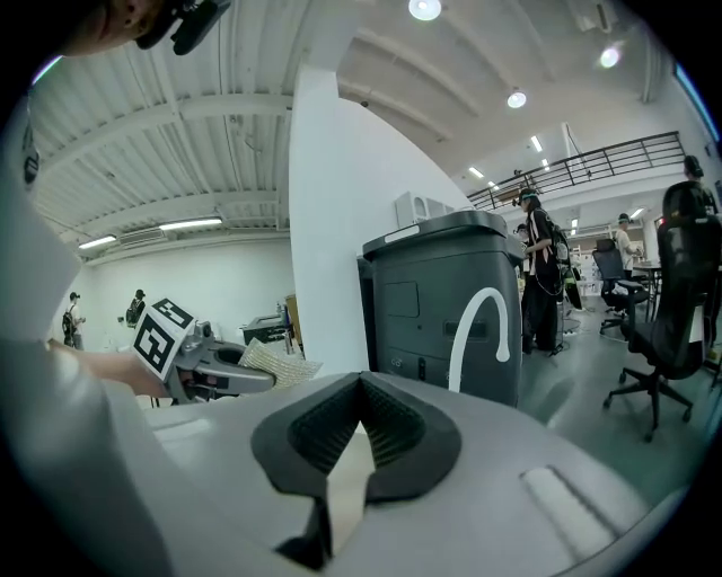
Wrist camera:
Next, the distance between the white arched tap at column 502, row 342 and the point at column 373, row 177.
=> about 200.9 cm
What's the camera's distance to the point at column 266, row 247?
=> about 332.7 cm
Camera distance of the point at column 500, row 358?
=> about 28.9 cm
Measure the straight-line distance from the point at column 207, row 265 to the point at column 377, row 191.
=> about 352.9 cm
